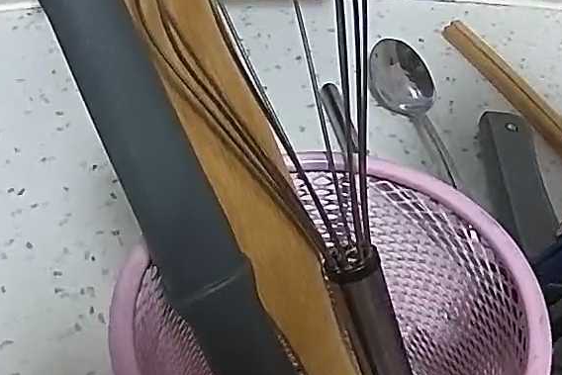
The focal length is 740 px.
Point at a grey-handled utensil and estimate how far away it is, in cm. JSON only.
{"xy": [204, 274], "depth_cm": 14.2}
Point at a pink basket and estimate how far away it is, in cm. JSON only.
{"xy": [462, 288], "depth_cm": 17.1}
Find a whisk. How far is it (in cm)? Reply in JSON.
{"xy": [352, 261], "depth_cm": 16.9}
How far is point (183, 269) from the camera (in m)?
0.141
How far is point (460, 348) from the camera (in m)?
0.177
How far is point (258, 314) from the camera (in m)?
0.151
